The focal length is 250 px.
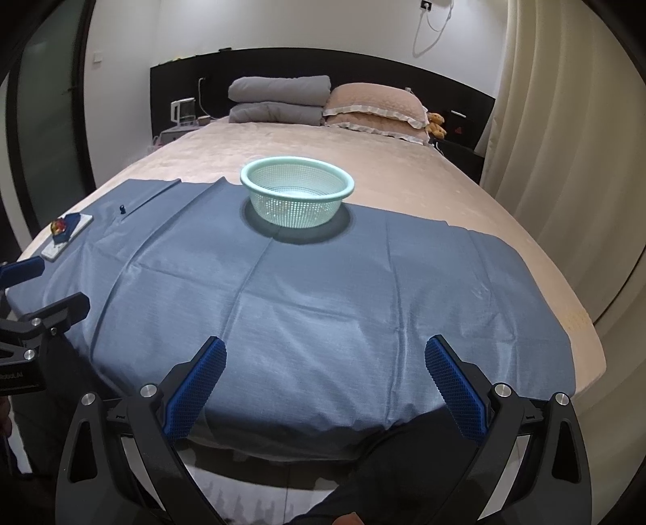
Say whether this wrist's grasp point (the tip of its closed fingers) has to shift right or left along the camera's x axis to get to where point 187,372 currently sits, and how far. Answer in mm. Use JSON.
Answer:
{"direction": "left", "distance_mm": 52}

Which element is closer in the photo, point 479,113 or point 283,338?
point 283,338

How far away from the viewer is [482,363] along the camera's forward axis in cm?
26.1

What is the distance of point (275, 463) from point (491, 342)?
1.945ft

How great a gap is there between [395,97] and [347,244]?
141.1 cm

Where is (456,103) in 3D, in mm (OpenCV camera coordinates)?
(1072, -1318, 1448)

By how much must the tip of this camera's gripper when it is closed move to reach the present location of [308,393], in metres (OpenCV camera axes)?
(-0.015, 0.095, 0.111)

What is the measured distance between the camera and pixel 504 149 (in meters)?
1.196

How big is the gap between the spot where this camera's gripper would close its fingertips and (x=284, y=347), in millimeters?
153

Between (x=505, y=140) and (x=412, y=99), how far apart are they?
2.295 ft

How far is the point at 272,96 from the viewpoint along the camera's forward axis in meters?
1.233

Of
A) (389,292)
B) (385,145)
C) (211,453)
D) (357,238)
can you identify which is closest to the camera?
(389,292)

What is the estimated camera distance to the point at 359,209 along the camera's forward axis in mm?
517

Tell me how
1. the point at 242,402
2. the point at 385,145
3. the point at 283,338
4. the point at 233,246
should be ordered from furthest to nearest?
the point at 385,145
the point at 233,246
the point at 283,338
the point at 242,402

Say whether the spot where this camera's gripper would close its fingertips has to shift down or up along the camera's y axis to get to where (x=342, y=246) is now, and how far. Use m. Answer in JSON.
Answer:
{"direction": "up", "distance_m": 0.074}

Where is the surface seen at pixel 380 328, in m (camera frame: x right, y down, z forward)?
(0.072, 0.073, 0.296)

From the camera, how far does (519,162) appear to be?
1075 millimetres

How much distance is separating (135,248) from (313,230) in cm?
32.5

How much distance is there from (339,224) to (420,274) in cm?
17.7

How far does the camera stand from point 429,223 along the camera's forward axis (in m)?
0.500

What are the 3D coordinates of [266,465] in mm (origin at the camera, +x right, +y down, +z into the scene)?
(-149, 523, 496)

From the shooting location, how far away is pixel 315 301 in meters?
0.316

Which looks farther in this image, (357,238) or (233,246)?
(357,238)

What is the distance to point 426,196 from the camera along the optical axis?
0.639m

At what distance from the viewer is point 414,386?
0.249 meters

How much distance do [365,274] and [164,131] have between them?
1.935 metres

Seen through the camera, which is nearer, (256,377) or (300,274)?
(256,377)
